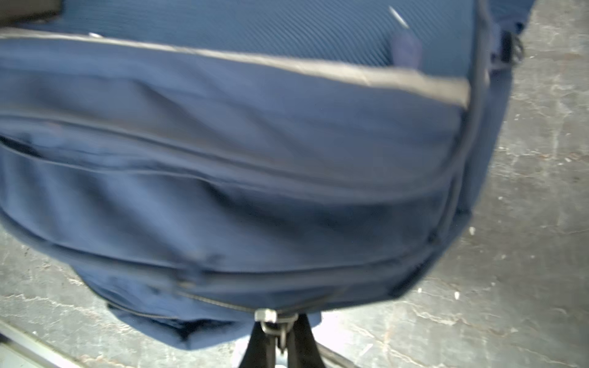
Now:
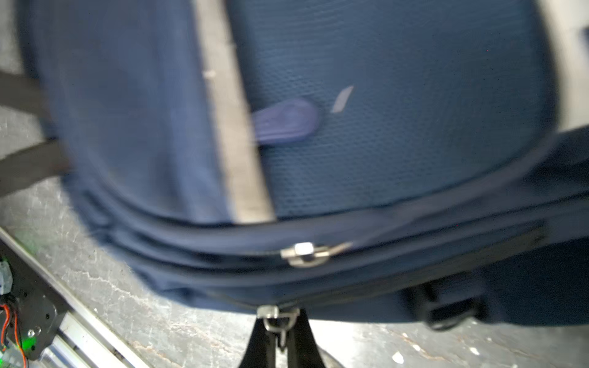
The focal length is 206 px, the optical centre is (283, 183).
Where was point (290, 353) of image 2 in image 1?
on the gripper
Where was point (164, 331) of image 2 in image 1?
[115, 336]
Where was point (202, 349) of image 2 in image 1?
[156, 344]
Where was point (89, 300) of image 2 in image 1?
[26, 323]
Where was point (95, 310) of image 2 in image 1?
[34, 333]
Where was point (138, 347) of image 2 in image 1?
[87, 361]
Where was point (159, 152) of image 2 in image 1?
moved
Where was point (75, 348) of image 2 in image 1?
out of view
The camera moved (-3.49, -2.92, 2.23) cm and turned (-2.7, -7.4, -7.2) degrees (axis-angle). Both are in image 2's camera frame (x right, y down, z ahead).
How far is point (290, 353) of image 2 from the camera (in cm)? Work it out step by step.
Same point in image 1: it moves with the camera, so can't triangulate
Estimated depth ≈ 5.9 cm
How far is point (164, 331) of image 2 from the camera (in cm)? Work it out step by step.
Same point in image 1: (115, 336)
Lens distortion: small, but non-square pixels can throw off triangulation
Estimated depth ≈ 21.1 cm
